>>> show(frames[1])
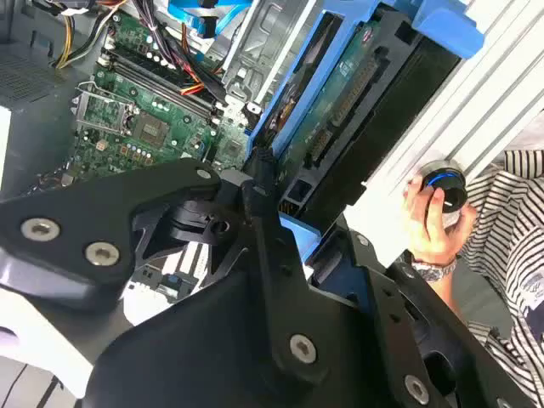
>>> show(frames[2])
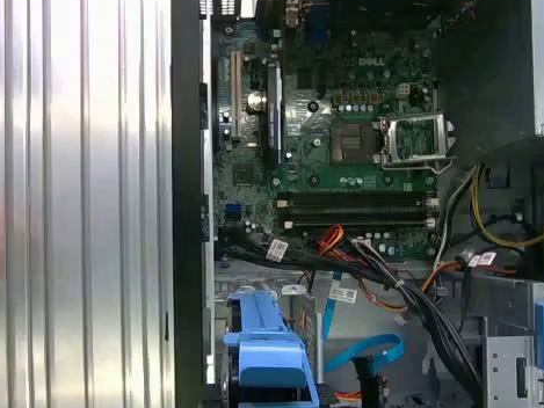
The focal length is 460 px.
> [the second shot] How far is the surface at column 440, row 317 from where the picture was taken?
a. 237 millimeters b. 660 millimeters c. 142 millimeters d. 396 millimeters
d. 396 millimeters
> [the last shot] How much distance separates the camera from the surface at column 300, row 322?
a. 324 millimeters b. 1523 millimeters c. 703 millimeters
a. 324 millimeters
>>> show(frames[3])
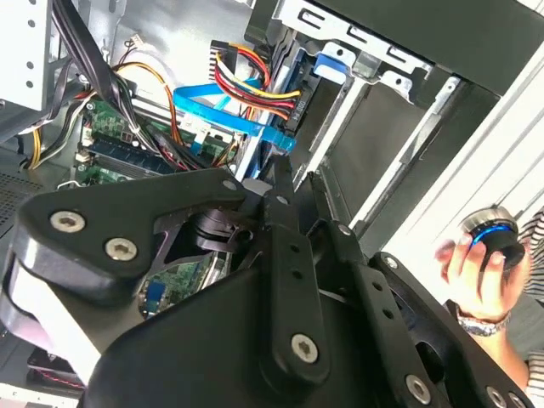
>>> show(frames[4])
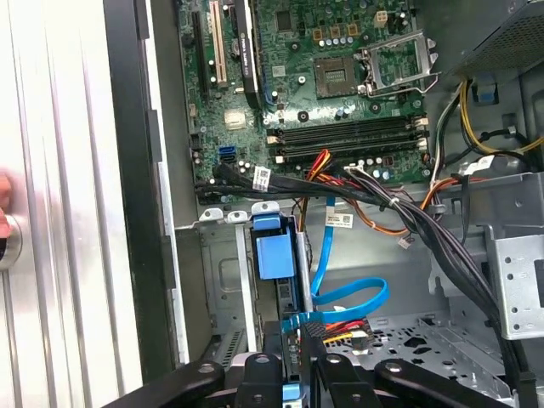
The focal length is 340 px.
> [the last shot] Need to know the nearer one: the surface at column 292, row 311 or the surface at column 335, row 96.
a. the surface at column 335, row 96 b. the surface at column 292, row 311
b. the surface at column 292, row 311
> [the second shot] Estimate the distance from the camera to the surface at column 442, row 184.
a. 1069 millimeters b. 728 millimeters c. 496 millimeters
c. 496 millimeters
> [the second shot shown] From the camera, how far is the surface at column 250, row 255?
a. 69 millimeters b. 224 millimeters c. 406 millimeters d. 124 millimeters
c. 406 millimeters
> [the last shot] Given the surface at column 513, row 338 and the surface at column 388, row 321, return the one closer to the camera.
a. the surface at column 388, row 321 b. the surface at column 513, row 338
b. the surface at column 513, row 338
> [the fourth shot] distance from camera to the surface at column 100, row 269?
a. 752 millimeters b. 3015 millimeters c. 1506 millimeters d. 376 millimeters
d. 376 millimeters
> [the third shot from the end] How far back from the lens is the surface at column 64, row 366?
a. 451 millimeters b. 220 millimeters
a. 451 millimeters
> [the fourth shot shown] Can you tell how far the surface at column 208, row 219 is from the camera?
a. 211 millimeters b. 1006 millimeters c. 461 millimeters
a. 211 millimeters
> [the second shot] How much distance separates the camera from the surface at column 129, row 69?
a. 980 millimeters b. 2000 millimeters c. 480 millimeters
c. 480 millimeters
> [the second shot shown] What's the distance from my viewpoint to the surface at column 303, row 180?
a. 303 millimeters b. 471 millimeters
b. 471 millimeters
